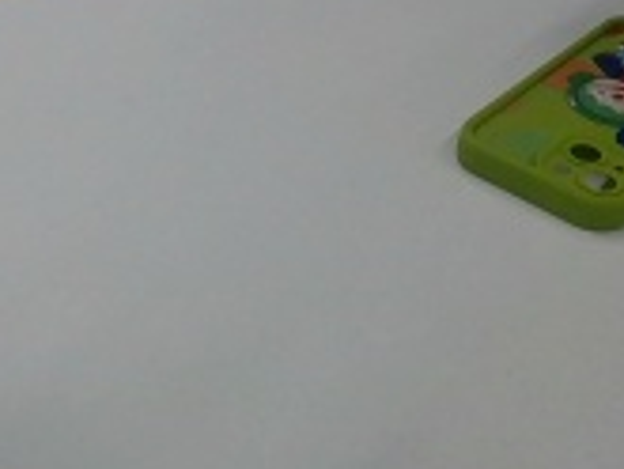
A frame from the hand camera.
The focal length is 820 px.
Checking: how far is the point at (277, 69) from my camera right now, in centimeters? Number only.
40.0

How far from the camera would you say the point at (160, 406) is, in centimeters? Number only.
25.0

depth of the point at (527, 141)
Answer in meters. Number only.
0.339

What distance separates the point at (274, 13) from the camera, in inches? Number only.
17.5

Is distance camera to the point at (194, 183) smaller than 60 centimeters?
yes

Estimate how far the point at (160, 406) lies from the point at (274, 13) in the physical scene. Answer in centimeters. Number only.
26.2

